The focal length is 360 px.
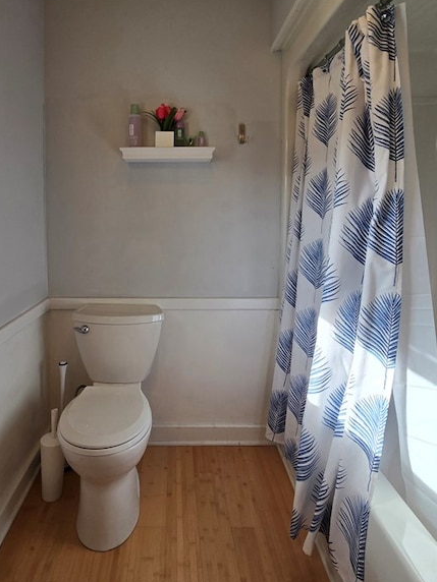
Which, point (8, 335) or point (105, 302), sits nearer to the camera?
point (8, 335)

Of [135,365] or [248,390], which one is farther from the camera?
[248,390]

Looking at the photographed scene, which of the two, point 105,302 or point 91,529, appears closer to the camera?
point 91,529

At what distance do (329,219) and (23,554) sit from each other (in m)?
1.70

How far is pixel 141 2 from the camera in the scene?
1642mm

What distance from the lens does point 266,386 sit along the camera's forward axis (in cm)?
215

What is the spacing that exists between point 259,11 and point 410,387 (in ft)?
6.05

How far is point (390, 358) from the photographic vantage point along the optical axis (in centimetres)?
111

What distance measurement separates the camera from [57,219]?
5.95 feet

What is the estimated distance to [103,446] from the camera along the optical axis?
1.36m

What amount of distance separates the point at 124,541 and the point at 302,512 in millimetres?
690

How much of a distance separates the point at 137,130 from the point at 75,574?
1835 mm

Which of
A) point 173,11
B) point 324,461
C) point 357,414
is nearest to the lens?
point 357,414

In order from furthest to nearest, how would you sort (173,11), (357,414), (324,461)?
(173,11) → (324,461) → (357,414)

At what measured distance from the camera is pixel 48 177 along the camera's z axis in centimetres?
176

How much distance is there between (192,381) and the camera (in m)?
2.09

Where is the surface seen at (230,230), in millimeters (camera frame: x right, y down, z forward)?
(58, -342, 1948)

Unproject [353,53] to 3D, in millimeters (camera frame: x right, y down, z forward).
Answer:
(423, -753, 1099)

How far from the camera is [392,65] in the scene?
1003 millimetres

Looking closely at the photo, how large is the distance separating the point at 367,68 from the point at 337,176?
0.32 metres

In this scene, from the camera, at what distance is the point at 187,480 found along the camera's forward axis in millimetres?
1883

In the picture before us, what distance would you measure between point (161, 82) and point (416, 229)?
1417 millimetres

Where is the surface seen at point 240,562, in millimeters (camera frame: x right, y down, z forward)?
(66, 980, 1523)
